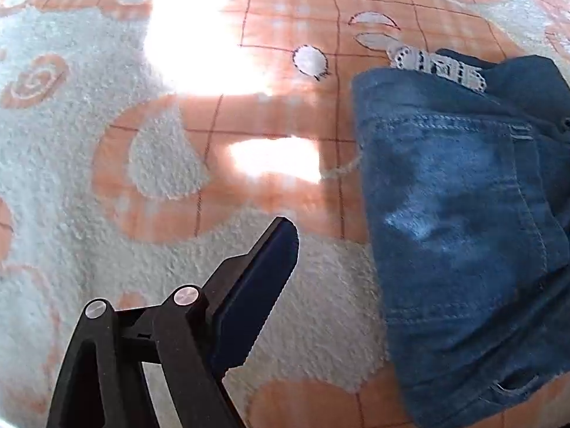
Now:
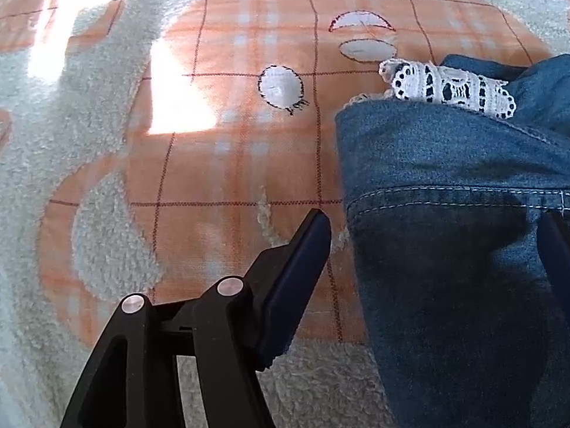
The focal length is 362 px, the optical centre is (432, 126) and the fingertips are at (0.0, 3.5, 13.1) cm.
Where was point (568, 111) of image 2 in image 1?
[527, 91]
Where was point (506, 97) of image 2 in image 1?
[479, 78]
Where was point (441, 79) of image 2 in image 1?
[430, 60]
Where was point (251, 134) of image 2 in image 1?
[287, 91]
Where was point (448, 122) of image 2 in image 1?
[432, 84]
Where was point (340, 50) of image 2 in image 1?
[356, 39]
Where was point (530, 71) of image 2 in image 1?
[501, 64]
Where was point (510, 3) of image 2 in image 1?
[496, 16]
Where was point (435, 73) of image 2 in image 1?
[426, 56]
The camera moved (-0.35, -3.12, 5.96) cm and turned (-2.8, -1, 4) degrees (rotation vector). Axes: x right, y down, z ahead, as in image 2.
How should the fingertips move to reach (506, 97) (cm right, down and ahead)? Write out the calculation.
Same point in image 1: (479, 78)
Lens distortion: small
Without the rotation = (479, 78) rotated by (2.8, 1, -4) degrees = (482, 56)
Shift in y = 56 - 97 = -41 px
Pixels from centre = 56 - 126 = -70 px
Depth = (focal length * move down - pixels from centre * move ahead) / shift = (362 * (-3.12) - (-70) * 5.96) / (-41) = (-1129.44 - (-417.2)) / (-41) = -712.24 / (-41) = 17.4 cm
Right of the camera = (x - centre x) * depth / focal length = (506 - 432) * 17.4 / 362 = 3.6 cm
Down from the camera = (y - centre y) * depth / focal length = (97 - 126) * 17.4 / 362 = -1.4 cm
From the fingertips = (right, down, depth) - fingertips = (3.6, -1.4, 17.4) - (0.0, 3.5, 13.1) = (3.6, -4.9, 4.3) cm
Between the fingers? no
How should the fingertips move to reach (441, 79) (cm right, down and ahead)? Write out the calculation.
Same point in image 1: (430, 60)
Lens distortion: small
Without the rotation = (430, 60) rotated by (2.8, 1, -4) degrees = (431, 42)
Shift in y = 42 - 79 = -37 px
Pixels from centre = 42 - 126 = -84 px
Depth = (focal length * move down - pixels from centre * move ahead) / shift = (362 * (-3.12) - (-84) * 5.96) / (-37) = (-1129.44 - (-500.64)) / (-37) = -628.8 / (-37) = 17.0 cm
Right of the camera = (x - centre x) * depth / focal length = (441 - 432) * 17.0 / 362 = 0.4 cm
Down from the camera = (y - centre y) * depth / focal length = (79 - 126) * 17.0 / 362 = -2.2 cm
From the fingertips = (right, down, depth) - fingertips = (0.4, -2.2, 17.0) - (0.0, 3.5, 13.1) = (0.4, -5.7, 3.9) cm
Between the fingers? no
